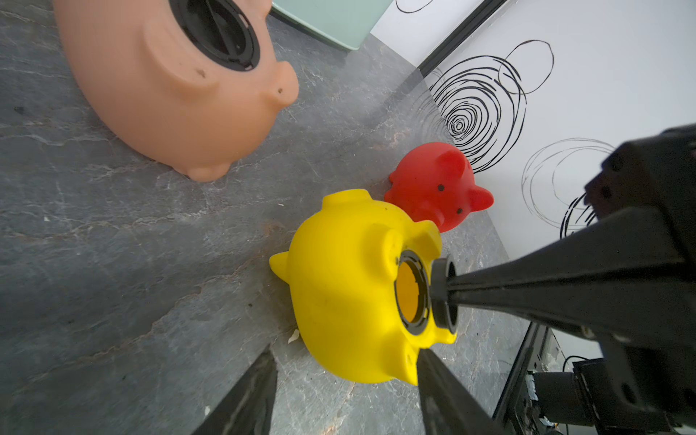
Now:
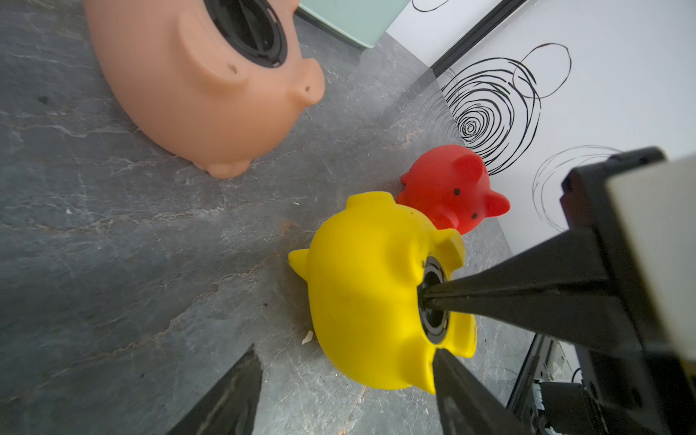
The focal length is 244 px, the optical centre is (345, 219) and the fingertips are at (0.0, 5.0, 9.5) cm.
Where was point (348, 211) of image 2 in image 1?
[324, 210]
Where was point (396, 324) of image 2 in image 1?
[375, 321]
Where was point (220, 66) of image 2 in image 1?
[188, 71]
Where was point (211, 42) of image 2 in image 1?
[179, 48]
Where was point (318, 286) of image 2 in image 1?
[298, 287]
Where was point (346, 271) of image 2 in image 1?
[325, 267]
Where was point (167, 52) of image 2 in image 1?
[135, 60]
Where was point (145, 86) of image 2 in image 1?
[117, 93]
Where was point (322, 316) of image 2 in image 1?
[304, 316]
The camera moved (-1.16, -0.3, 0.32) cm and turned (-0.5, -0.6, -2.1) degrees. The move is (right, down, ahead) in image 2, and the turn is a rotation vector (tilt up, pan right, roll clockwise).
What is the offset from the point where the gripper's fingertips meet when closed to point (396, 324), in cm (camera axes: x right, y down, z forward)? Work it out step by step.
In image 1: (375, 321)
Lens distortion: small
Corrected for the turn = (375, 321) rotated by (0.5, 0.6, 2.1) degrees = (374, 320)
Shift in x = 374 − 396 = -22 px
Pixels from centre = 374 − 345 = 29 px
Depth = (focal length × move right − pixels from centre × move ahead) ÷ shift = (244 × (-1.16) − 29 × 0.32) ÷ (-22) = (-283.04 − 9.28) ÷ (-22) = -292.32 ÷ (-22) = 13.3 cm
Right of the camera ≈ 2.7 cm
Down from the camera ≈ 5.4 cm
From the fingertips = (right, down, depth) − fingertips = (2.7, 5.4, 13.3) − (0.0, 5.0, 9.5) = (2.7, 0.4, 3.8) cm
Between the fingers? no
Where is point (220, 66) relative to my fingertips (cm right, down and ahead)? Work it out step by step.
In image 1: (188, 71)
Lens distortion: small
Corrected for the turn = (188, 71) rotated by (0.5, 0.6, 2.1) degrees = (196, 63)
Shift in x = 196 − 220 = -24 px
Pixels from centre = 196 − 345 = -149 px
Depth = (focal length × move right − pixels from centre × move ahead) ÷ shift = (244 × (-1.16) − (-149) × 0.32) ÷ (-24) = (-283.04 − (-47.68)) ÷ (-24) = -235.36 ÷ (-24) = 9.8 cm
Right of the camera ≈ -5.0 cm
Down from the camera ≈ -5.8 cm
From the fingertips = (right, down, depth) − fingertips = (-5.0, -5.8, 9.8) − (0.0, 5.0, 9.5) = (-5.0, -10.8, 0.3) cm
Between the fingers? no
